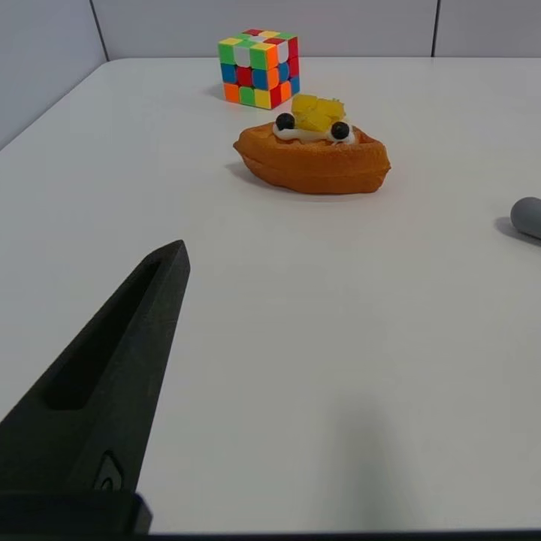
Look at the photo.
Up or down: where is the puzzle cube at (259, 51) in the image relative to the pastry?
Up.
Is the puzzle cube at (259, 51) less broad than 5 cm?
Nope.
